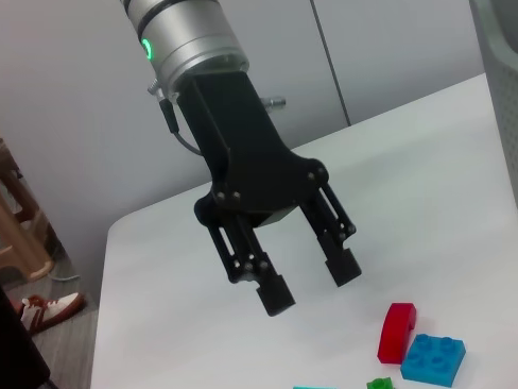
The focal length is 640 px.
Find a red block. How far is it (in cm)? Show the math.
Pixel: (400, 320)
Edge pixels: (387, 363), (405, 303)
Size in pixels = √((405 − 387)² + (363 − 303)²) = 63 px
Actual size ≈ 4.4 cm
Distance = focal length × actual size ÷ size in pixels = 640 × 4.4 ÷ 63 = 44.7 cm
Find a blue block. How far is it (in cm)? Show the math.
Pixel: (433, 359)
Edge pixels: (407, 354), (460, 364)
Size in pixels = √((460 − 407)² + (364 − 354)²) = 54 px
Actual size ≈ 3.4 cm
Distance = focal length × actual size ÷ size in pixels = 640 × 3.4 ÷ 54 = 40.3 cm
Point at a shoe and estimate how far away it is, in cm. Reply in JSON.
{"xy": [41, 313], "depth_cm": 181.7}
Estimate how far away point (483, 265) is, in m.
0.48
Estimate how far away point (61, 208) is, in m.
0.77
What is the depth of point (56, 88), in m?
0.73
